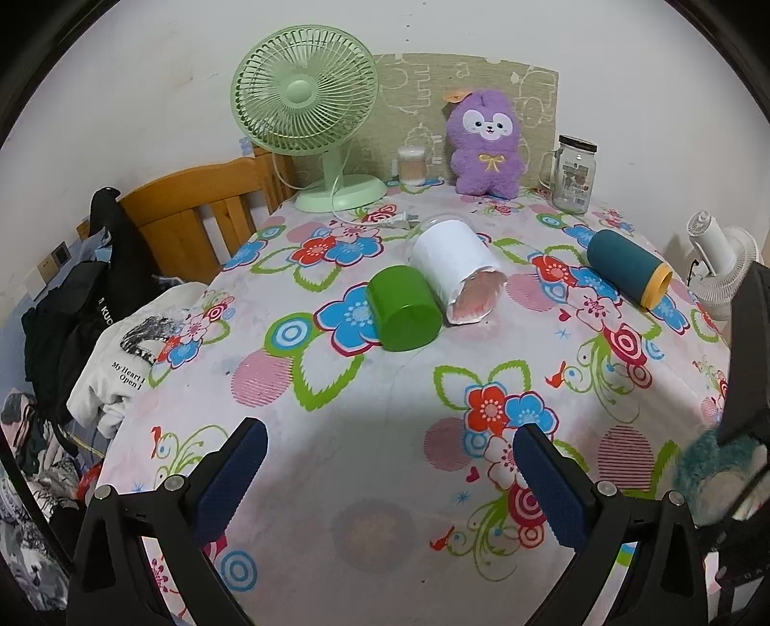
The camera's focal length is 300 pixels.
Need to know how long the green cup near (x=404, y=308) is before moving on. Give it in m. That's around 0.070 m.
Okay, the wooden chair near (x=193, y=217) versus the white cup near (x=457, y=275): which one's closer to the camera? The white cup, it seems.
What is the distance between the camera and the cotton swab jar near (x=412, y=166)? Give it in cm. The camera is 52.9 cm from the cotton swab jar near (x=412, y=166).
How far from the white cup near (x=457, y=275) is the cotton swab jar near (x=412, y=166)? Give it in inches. Looks like 16.8 in.
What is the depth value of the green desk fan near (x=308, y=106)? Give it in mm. That's 315 mm.
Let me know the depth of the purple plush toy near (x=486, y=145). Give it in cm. 43.1 cm from the camera.
